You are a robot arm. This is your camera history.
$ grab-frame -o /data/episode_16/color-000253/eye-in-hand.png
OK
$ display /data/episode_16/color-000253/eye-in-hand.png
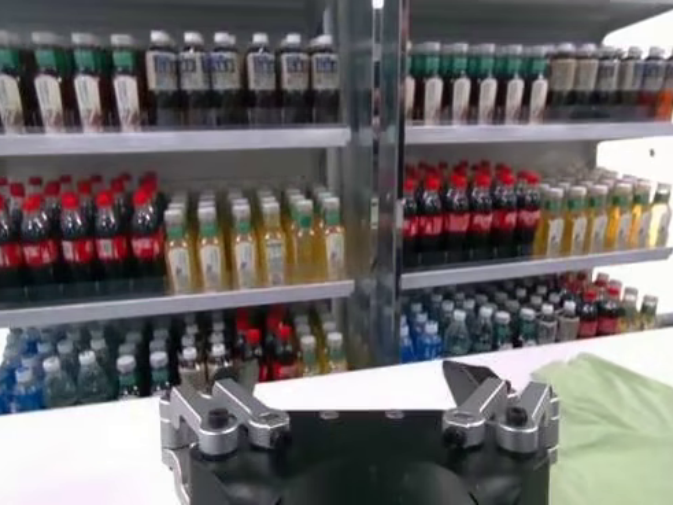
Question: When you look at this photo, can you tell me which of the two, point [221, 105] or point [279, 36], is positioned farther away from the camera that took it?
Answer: Point [279, 36] is deeper.

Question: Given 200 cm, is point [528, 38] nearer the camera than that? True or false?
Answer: True.

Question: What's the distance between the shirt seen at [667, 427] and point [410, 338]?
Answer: Approximately 79 cm.

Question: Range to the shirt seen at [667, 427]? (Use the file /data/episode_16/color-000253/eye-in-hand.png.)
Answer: 47 cm from the camera.

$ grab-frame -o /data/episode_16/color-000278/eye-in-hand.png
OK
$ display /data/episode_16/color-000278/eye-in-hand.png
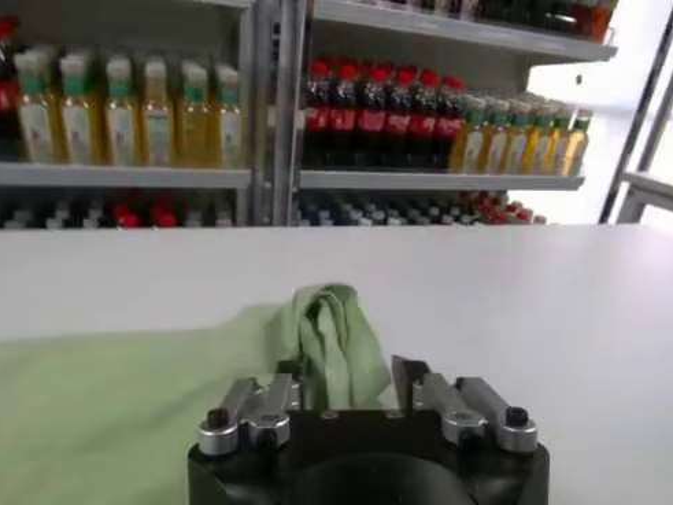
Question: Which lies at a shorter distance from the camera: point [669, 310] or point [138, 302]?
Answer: Point [138, 302] is the nearer one.

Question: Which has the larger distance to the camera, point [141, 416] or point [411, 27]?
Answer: I'd go with point [411, 27].

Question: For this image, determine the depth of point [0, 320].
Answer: Looks like 29 cm.

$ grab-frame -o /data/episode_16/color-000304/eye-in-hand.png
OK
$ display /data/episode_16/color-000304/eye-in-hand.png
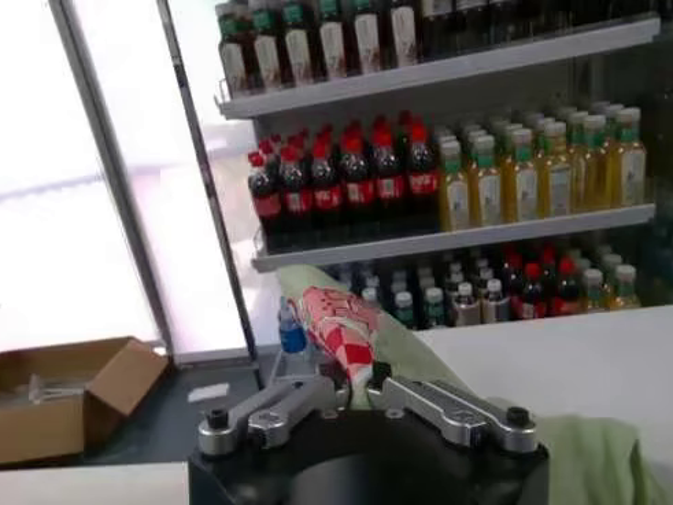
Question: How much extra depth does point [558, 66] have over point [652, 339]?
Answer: 76 cm behind.

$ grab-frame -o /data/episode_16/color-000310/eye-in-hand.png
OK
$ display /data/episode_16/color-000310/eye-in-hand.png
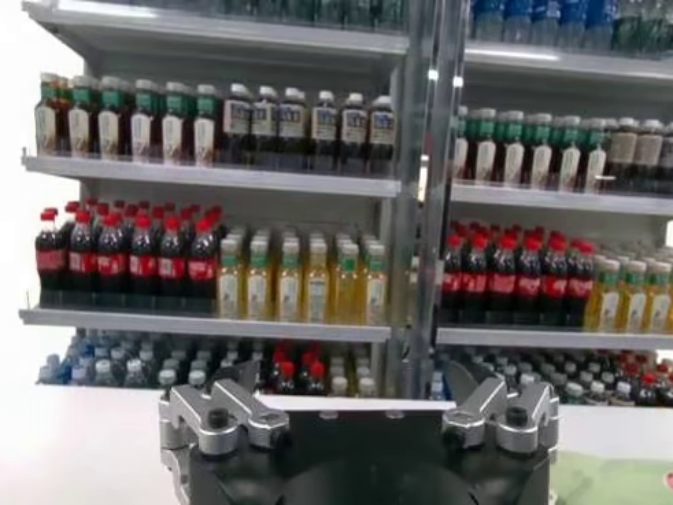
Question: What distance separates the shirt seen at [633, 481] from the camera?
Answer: 42 cm.

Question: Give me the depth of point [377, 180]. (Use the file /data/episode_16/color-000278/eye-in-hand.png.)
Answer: Approximately 109 cm.

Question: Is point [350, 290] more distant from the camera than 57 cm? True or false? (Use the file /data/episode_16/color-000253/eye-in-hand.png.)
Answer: True.

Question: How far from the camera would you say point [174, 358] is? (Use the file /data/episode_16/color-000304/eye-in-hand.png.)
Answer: The depth is 197 cm.

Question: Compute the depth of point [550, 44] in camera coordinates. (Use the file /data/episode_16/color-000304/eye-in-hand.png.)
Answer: It's about 90 cm away.

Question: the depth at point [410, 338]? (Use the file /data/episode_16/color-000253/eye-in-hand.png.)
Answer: It's roughly 125 cm from the lens.

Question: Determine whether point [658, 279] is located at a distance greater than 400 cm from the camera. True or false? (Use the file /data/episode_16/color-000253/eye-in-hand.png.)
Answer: False.

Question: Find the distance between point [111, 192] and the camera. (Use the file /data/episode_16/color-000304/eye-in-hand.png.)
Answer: Somewhere near 170 cm.

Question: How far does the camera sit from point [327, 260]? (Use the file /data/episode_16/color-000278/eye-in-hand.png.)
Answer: Looks like 44 cm.

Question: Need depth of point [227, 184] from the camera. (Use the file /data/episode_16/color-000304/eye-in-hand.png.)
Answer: Depth: 153 cm.

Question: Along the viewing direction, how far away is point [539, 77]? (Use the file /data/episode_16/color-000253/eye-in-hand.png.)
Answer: It's 116 cm away.

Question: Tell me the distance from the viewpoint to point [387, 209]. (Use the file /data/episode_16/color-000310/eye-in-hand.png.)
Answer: 143 cm.

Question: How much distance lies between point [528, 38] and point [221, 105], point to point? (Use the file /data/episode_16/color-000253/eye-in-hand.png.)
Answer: Approximately 103 cm.

